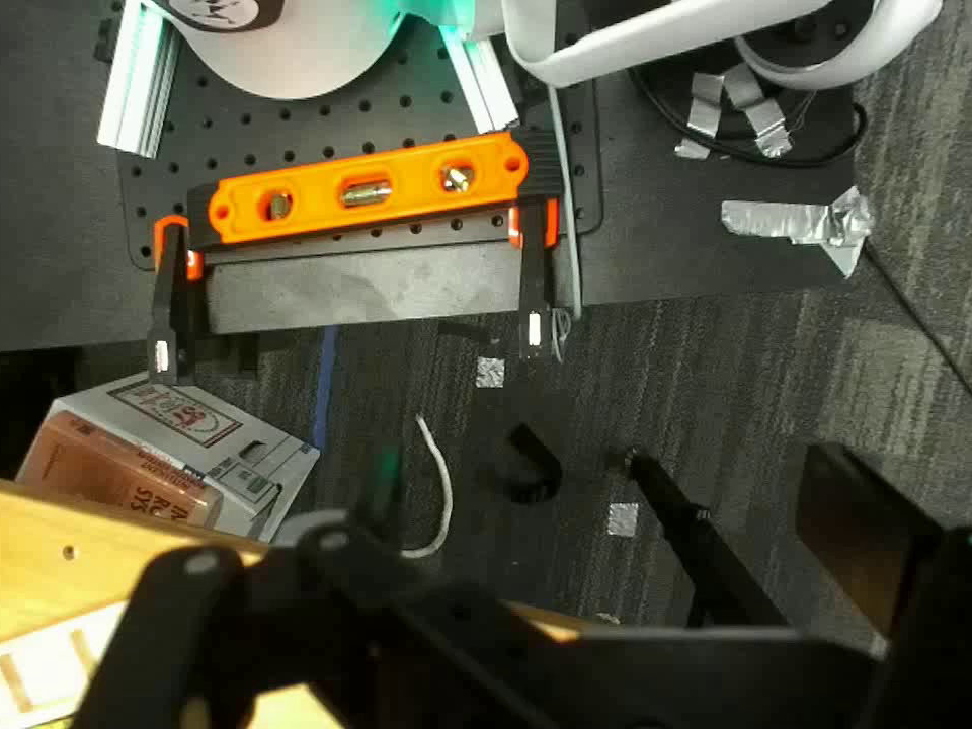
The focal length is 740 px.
Prompt: Suppose the photo fades out column by column, beginning on the left. Is the wooden board near (1, 560) gone before the middle of the picture?
Response: yes

Prompt: In normalised coordinates running from -1 at the right edge to +1 at the left edge, is the wooden board near (1, 560)'s horizontal coordinate negative or positive?
Response: positive

